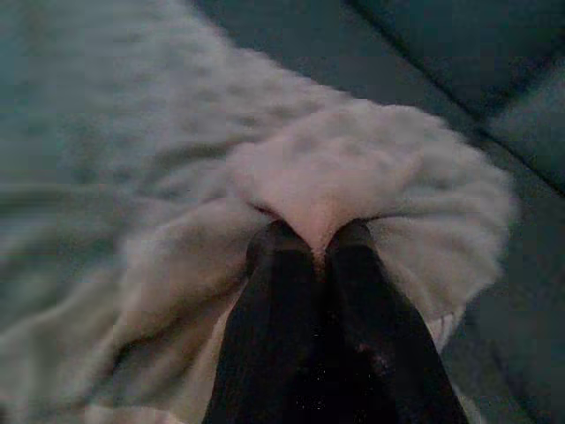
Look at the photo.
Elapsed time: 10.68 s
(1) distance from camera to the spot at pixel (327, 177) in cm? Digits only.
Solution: 9.6
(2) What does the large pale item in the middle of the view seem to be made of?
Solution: Soft, fuzzy fabric
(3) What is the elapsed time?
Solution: The elapsed time is 10.68 s.
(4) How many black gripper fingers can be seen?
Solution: There are two black gripper fingers.
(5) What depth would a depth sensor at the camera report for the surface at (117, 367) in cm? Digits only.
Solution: 8.7
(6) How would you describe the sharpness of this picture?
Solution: Blurry and grainy
